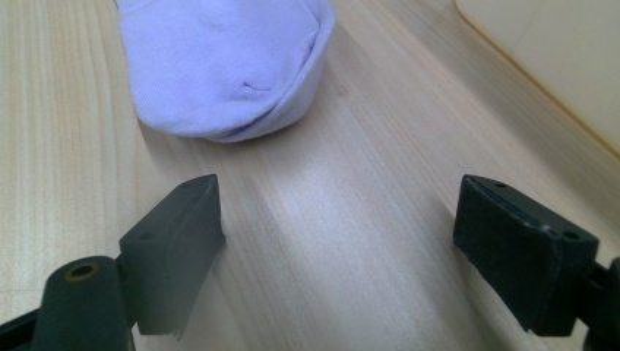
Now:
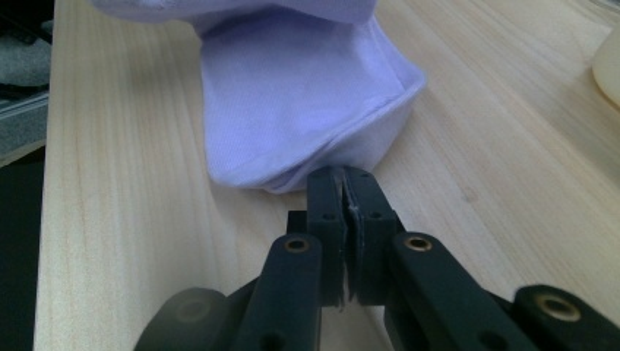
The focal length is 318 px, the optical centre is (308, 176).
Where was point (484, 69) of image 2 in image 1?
out of view
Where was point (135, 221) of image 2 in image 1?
[43, 122]
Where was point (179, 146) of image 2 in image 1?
[90, 63]
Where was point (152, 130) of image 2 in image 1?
[65, 51]
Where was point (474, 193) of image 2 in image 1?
[346, 90]
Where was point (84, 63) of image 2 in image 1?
out of view
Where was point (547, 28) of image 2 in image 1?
out of view
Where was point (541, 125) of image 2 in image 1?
[410, 39]
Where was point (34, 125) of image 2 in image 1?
out of view
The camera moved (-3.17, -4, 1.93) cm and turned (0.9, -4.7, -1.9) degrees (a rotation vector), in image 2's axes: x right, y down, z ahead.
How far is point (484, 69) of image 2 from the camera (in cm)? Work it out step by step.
In image 1: out of view, so can't triangulate
Depth by eye ~ 14.5 cm
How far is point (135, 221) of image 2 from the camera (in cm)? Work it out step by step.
In image 1: (43, 122)
Lens distortion: small
With the camera's turn undone = (43, 122) rotated by (-0.9, 4.7, 1.9) degrees = (87, 122)
Parallax in y = 122 - 221 = -99 px
Pixels from centre = 122 - 176 = -54 px
Depth = (focal length * move down - pixels from centre * move ahead) / parallax = (318 * (-4) - (-54) * 1.93) / (-99) = (-1272 - (-104.22)) / (-99) = -1167.78 / (-99) = 11.8 cm
